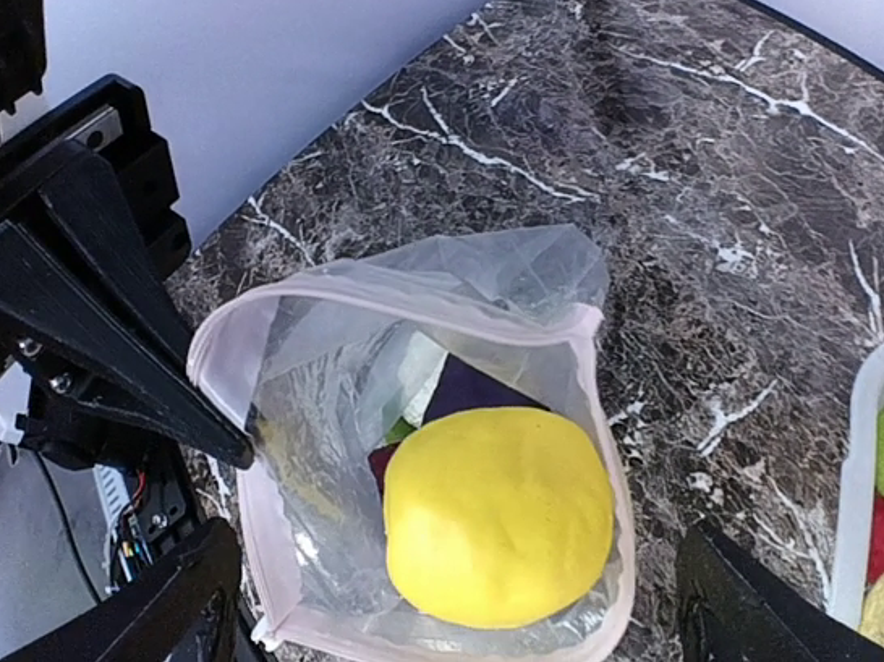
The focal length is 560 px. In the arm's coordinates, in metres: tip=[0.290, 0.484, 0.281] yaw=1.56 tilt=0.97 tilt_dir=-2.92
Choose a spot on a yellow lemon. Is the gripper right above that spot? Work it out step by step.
Yellow lemon: pixel (499, 494)
Where the gripper would land: (519, 552)
Error right in the image ≈ -0.004 m
Error up in the image ≈ 0.016 m
Image right, in the arm's axes = (cos(yaw), sin(yaw)) = (cos(1.56), sin(1.56)) = (0.011, 1.000)
Image up, in the arm's axes = (-sin(yaw), cos(yaw)) = (-1.000, 0.011)
Move = error right * image right + error up * image up = -0.004 * (0.011, 1.000) + 0.016 * (-1.000, 0.011) = (-0.016, -0.004) m
Goal = tip + move = (0.290, 0.484) + (-0.016, -0.004) = (0.274, 0.480) m
Length of the move = sqrt((-0.016)^2 + (-0.004)^2) = 0.016 m
Lined up (within 0.02 m)? 0.016 < 0.02, so yes
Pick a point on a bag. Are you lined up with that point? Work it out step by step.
Bag: pixel (316, 360)
Where the gripper would land: (519, 552)
Error right in the image ≈ -0.035 m
Error up in the image ≈ 0.044 m
Image right, in the arm's axes = (cos(yaw), sin(yaw)) = (cos(1.56), sin(1.56)) = (0.011, 1.000)
Image up, in the arm's axes = (-sin(yaw), cos(yaw)) = (-1.000, 0.011)
Move = error right * image right + error up * image up = -0.035 * (0.011, 1.000) + 0.044 * (-1.000, 0.011) = (-0.044, -0.035) m
Goal = tip + move = (0.290, 0.484) + (-0.044, -0.035) = (0.246, 0.449) m
Length of the move = sqrt((-0.044)^2 + (-0.035)^2) = 0.056 m
Lined up (within 0.02 m)? 0.056 >= 0.02, so no
